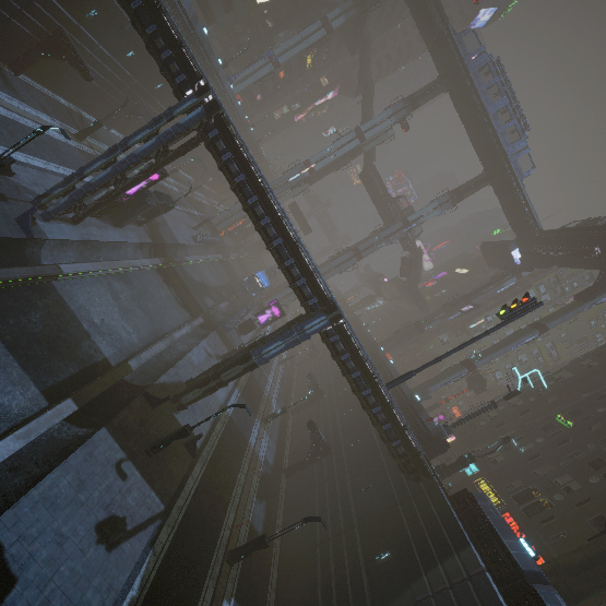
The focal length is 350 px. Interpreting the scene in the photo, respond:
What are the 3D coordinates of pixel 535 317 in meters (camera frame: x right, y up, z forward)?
(46.65, -2.96, 69.20)

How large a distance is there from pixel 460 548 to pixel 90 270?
1041 inches

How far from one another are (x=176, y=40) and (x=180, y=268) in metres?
23.9

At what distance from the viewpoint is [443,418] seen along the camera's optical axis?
5196 cm

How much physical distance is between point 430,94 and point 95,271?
53.0 meters

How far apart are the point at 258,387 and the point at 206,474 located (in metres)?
16.8

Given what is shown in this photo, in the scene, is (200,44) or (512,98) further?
(512,98)

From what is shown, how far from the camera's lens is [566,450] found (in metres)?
31.7

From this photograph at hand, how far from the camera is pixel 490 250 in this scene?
64459 millimetres

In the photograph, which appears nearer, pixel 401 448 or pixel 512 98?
pixel 401 448

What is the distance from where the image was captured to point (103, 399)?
18334 millimetres

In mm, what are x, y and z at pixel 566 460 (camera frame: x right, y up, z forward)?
(23914, -14329, 30860)

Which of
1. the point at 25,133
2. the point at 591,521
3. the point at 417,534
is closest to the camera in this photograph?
the point at 417,534

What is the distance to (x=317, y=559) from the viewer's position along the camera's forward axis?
21.3 m

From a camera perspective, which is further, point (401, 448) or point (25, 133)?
point (25, 133)

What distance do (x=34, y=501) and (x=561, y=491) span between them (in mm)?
34410

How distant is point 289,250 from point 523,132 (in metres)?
48.8

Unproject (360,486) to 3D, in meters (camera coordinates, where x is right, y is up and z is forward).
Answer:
(4.31, -13.70, 25.50)

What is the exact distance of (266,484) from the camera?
90.2 feet

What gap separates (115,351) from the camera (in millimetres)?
21552

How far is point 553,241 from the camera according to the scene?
154 ft

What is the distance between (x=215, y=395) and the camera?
2781cm

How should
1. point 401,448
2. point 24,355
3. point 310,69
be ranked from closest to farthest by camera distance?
1. point 24,355
2. point 401,448
3. point 310,69
